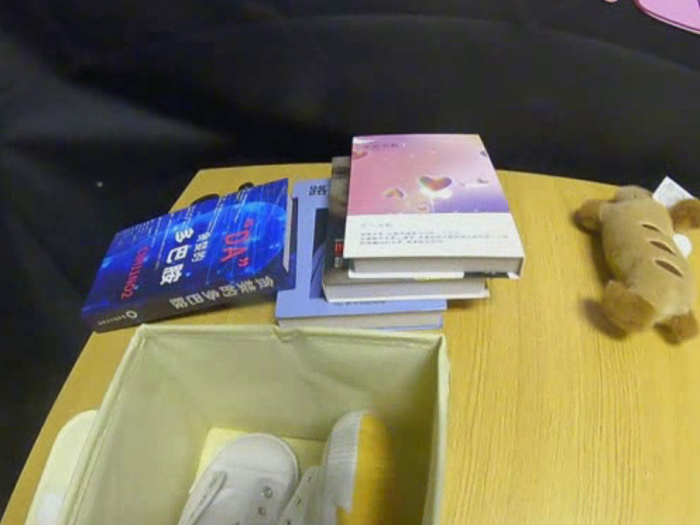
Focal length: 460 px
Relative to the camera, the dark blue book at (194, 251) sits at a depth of 50 centimeters.
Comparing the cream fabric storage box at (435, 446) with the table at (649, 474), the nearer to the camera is the cream fabric storage box.
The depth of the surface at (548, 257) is 51 centimeters.
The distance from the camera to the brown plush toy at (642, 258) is 41 centimeters.
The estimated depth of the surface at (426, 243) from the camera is 41 centimeters.
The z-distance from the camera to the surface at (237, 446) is 32 centimeters.
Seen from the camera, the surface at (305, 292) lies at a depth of 46 centimeters.
